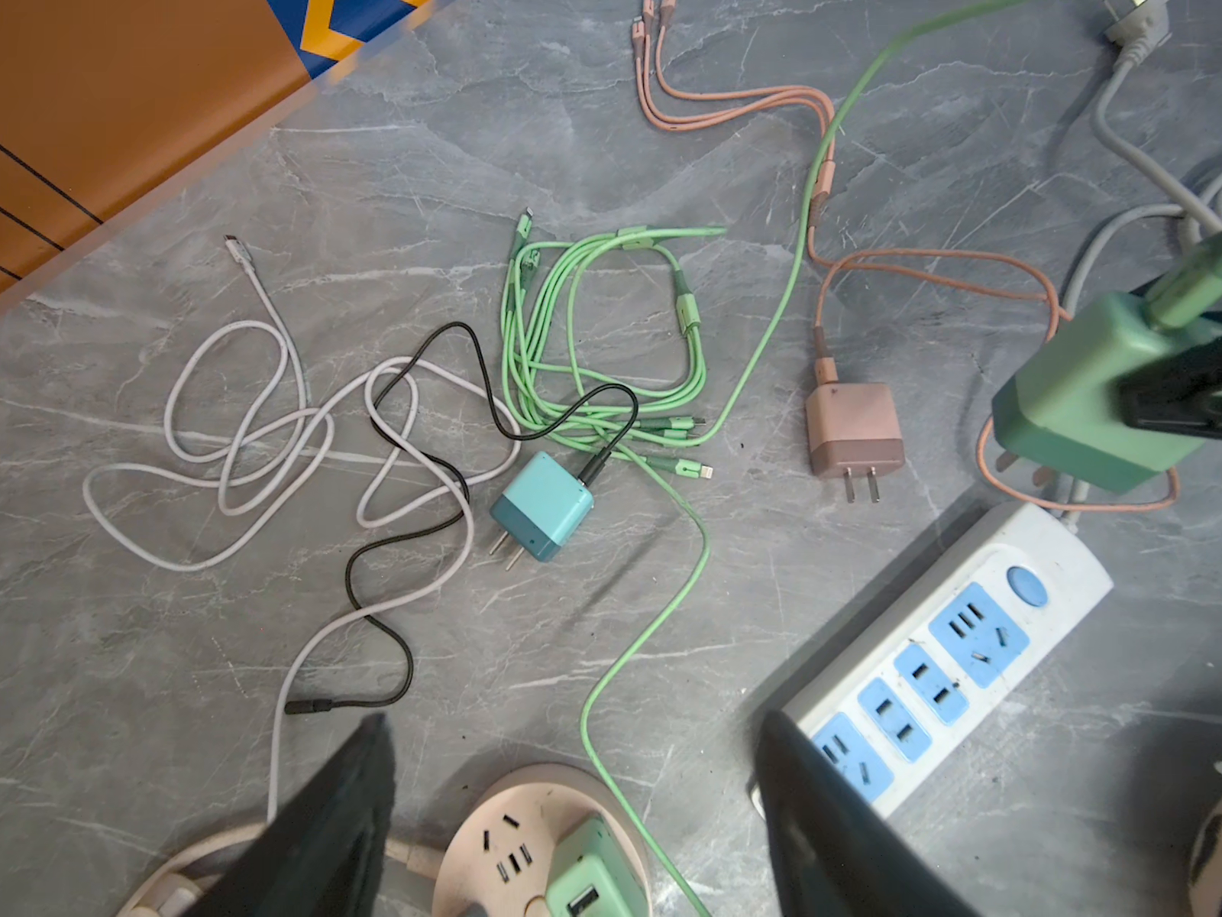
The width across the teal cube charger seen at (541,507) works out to 4.2 centimeters.
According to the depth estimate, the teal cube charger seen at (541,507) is 27.8 centimeters from the camera.
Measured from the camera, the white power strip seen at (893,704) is 24.0 centimeters away.
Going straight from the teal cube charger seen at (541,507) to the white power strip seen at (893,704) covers 19.0 centimeters.
